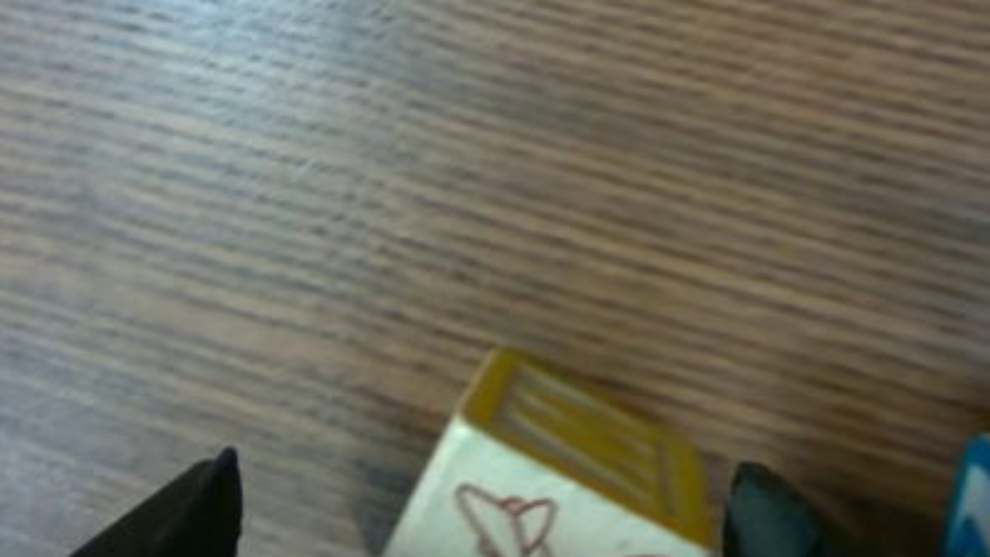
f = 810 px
For this image, determine the depth of the cream wooden letter cube near (548, 553). Give it in cm. No need to be exact. Answer: 8
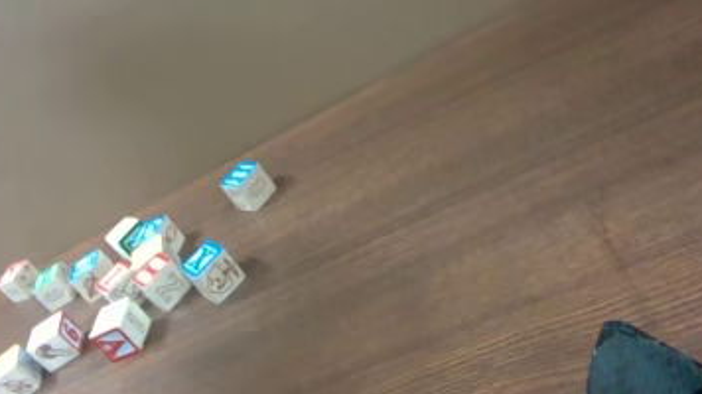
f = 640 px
For this image, determine the depth of the whitish animal cube near (211, 266). Give it in cm. No need to be exact. Answer: 46
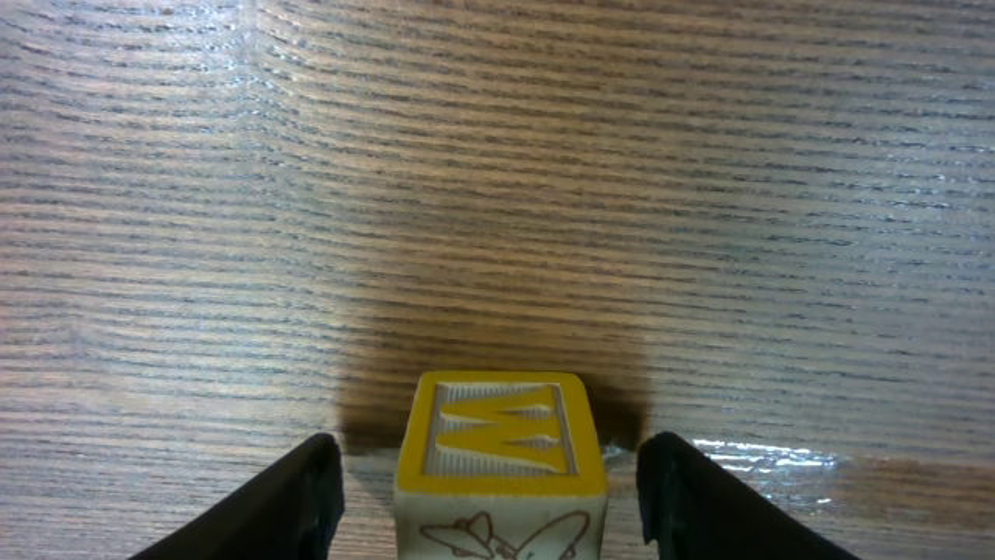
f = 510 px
For this image, determine the depth of the whitish animal cube. Give it in cm. No need to be exact. Answer: 7
